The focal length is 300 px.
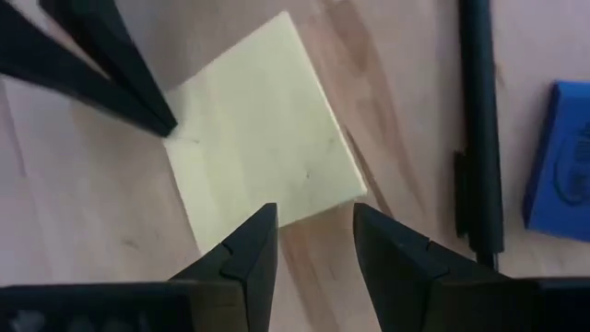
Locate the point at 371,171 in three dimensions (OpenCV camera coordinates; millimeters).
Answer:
(31, 3, 120)

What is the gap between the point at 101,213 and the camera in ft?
0.526

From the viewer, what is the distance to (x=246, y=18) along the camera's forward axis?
0.142 meters

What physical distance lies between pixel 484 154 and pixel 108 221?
0.177 m

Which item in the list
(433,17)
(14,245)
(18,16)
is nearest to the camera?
(18,16)

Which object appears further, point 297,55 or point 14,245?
point 14,245

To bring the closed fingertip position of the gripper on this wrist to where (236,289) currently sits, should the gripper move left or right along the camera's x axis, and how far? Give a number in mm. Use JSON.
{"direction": "left", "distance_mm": 20}

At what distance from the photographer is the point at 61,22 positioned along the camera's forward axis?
107 millimetres

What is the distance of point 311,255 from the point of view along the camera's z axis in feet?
0.408

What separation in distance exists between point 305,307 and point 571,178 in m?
0.104

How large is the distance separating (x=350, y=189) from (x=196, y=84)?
0.089m

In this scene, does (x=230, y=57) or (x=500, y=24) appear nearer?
(x=500, y=24)

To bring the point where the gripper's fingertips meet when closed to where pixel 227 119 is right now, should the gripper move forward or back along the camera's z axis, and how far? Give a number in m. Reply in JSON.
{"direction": "forward", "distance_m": 0.030}

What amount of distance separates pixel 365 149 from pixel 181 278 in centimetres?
8.6

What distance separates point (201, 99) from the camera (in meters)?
0.144

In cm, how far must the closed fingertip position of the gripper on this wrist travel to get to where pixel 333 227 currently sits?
1.6

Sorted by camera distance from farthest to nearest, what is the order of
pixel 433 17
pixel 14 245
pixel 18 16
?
pixel 14 245
pixel 433 17
pixel 18 16

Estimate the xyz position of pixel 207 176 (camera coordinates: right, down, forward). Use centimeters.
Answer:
(-4.0, 0.6, 14.0)

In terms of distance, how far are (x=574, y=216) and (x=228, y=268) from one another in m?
0.108

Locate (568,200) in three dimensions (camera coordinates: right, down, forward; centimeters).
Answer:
(8.8, 1.2, 9.6)

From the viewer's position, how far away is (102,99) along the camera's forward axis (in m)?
0.120

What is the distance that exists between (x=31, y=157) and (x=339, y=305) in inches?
7.67

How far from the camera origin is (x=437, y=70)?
0.379ft

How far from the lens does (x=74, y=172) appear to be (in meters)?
0.168

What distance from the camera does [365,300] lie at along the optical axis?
0.117 meters

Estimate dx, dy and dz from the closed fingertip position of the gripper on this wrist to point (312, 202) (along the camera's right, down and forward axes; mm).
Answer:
(-3, -3, 17)

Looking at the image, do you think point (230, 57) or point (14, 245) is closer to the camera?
point (230, 57)
